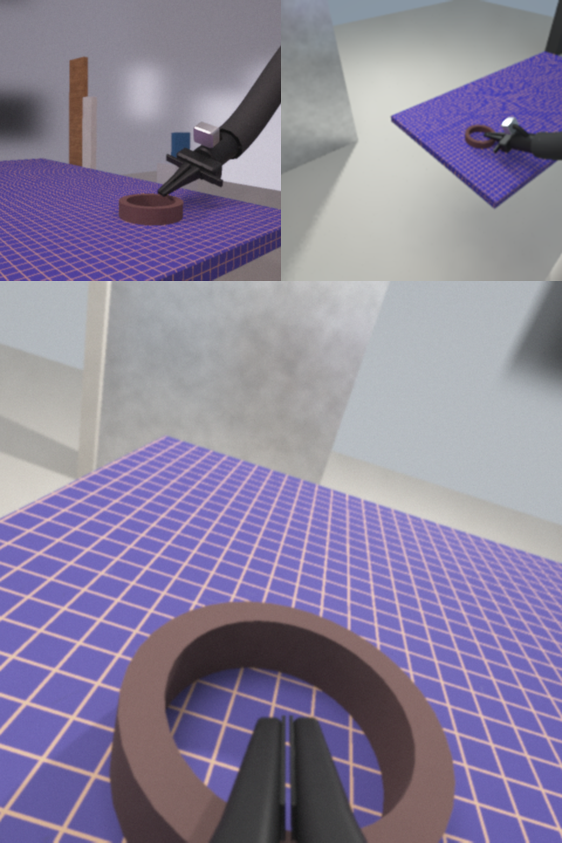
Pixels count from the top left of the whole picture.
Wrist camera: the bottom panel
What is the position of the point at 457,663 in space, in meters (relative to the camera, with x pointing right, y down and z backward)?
(0.088, 0.051, -0.216)

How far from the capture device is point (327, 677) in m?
0.168

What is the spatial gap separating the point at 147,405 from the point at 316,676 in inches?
54.44

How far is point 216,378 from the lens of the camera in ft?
4.276

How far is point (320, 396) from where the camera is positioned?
1.287 meters

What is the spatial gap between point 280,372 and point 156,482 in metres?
1.094

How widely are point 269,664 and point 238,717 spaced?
2.8cm

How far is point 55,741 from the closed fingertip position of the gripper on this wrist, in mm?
68

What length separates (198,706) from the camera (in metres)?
0.148

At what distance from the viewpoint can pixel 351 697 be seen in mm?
163

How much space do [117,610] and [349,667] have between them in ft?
0.318

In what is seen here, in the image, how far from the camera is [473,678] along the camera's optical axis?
0.683ft

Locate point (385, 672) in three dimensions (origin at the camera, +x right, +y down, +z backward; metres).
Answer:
(0.037, 0.039, -0.154)

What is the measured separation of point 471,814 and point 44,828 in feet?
0.416

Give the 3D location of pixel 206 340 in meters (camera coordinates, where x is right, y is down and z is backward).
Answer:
(-0.217, -0.648, -1.259)

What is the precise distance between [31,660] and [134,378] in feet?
4.539

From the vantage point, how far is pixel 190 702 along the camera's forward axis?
0.487ft

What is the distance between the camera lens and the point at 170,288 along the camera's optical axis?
1.212 meters

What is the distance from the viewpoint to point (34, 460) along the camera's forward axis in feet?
7.502
